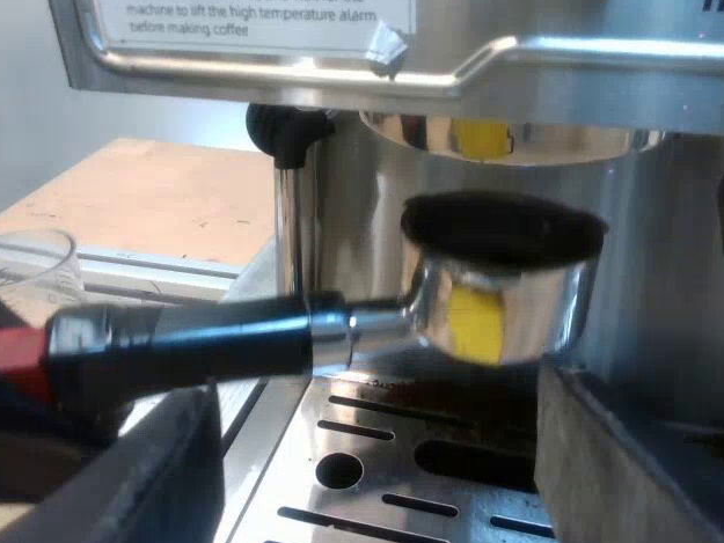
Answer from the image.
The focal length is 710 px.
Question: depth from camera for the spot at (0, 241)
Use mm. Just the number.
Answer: 345

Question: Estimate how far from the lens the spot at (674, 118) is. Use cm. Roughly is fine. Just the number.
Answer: 14

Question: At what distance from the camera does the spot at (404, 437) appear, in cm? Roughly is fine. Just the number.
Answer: 30

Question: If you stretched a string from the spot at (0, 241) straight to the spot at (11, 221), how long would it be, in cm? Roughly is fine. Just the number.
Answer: 29

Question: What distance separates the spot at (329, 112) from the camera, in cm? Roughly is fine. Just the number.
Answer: 28

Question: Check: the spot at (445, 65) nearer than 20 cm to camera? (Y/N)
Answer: Y

